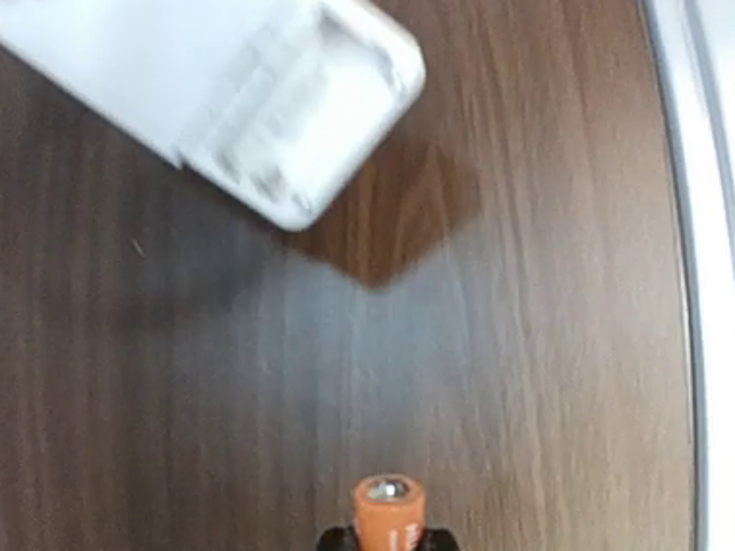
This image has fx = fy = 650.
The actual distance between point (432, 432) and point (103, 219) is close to 148mm.
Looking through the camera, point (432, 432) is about 208mm away.
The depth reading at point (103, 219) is 242mm.
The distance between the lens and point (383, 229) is 222mm.
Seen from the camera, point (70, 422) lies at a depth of 230mm.
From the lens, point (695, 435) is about 192mm away.
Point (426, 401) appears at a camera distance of 210mm.
